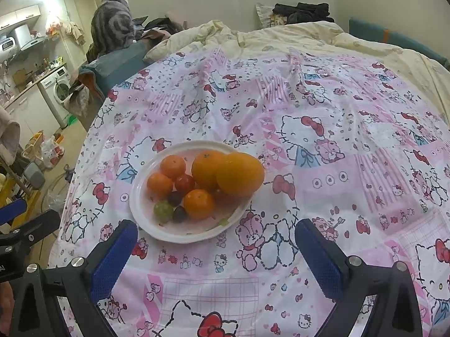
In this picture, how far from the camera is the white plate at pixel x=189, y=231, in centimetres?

approx. 25.1 cm

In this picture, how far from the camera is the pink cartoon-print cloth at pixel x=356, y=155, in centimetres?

approx. 25.7 cm

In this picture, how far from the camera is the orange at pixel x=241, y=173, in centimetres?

approx. 23.0 cm

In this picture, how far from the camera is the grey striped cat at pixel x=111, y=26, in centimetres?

approx. 47.9 cm

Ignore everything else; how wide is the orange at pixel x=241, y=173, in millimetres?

approx. 58 mm

